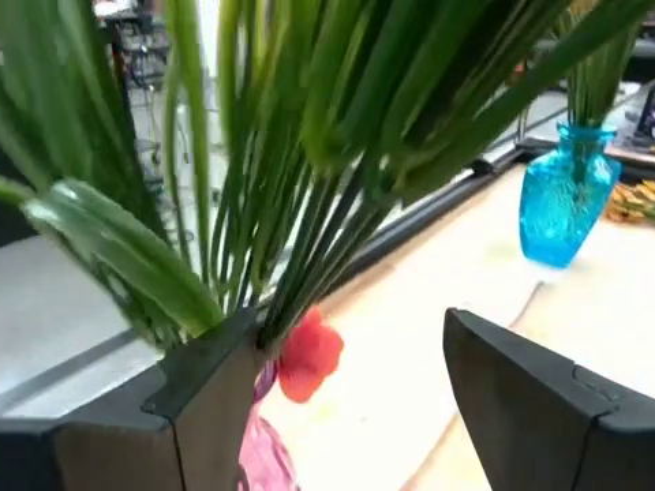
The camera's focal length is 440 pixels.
From the viewpoint of this shot, is the surface at (363,276) under 840 millimeters away? Yes or no? -> yes
Depth estimate for the surface at (620,298), please. A rough figure will do. Reply in plain English. -> Looks like 377 millimeters.
Can you estimate how far the surface at (562,463) is from the surface at (616,392)? A rough figure will do. Reply in plain English. -> I'd say 13 millimeters.
